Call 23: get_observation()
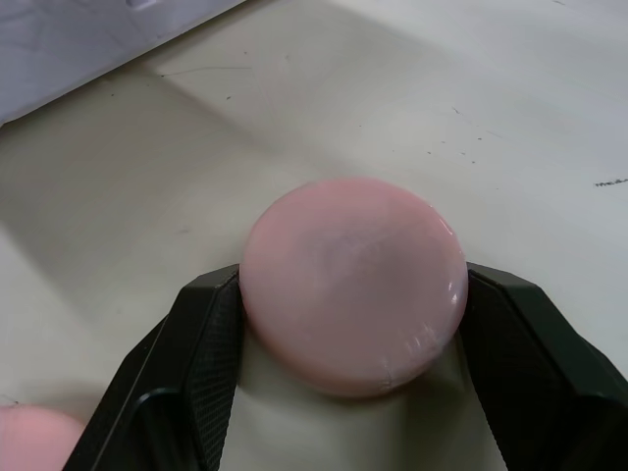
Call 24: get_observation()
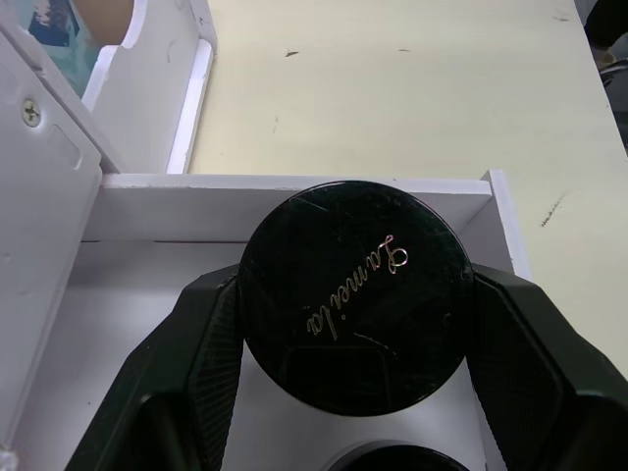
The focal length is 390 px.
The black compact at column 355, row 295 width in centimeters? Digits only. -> 4.8
